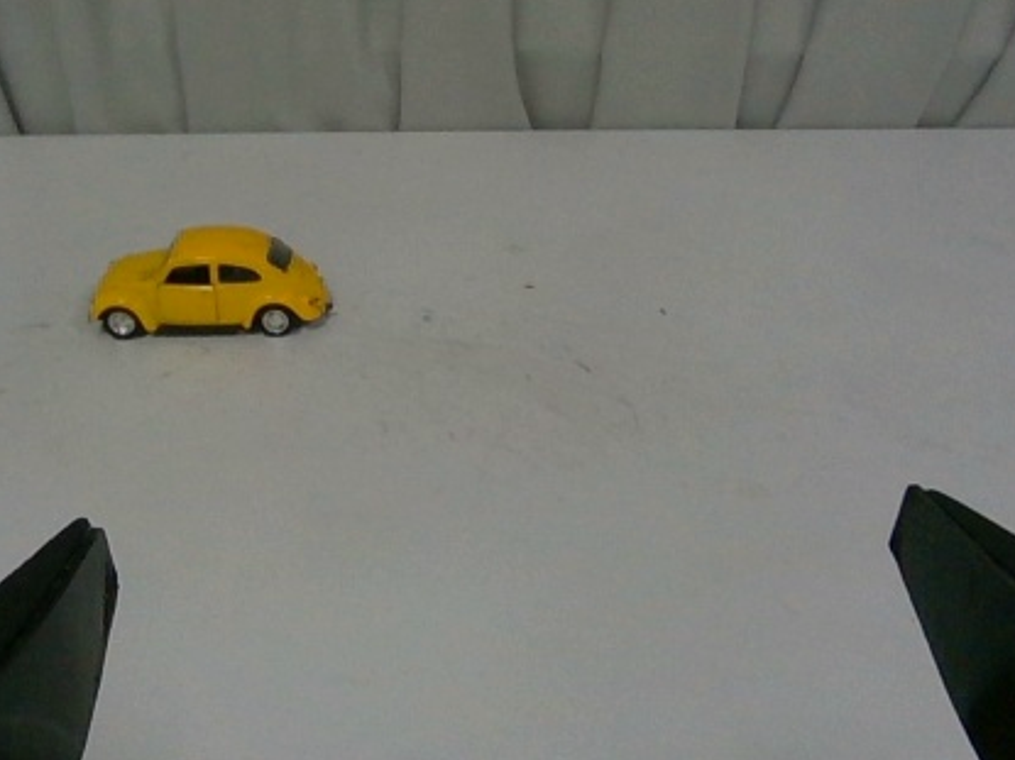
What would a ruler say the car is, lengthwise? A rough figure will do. 109 mm
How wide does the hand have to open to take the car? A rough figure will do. 48 mm
